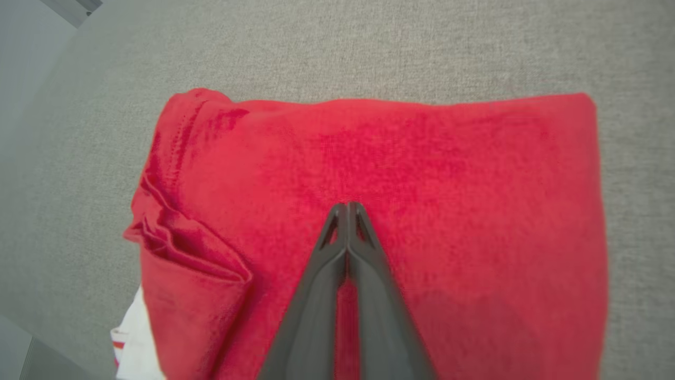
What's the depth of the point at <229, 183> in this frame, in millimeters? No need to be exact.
Around 131 millimeters
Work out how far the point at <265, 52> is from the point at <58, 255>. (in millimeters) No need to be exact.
Around 241 millimeters
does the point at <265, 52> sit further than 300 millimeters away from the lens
No
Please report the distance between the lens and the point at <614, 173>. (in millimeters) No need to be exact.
Around 103 millimeters
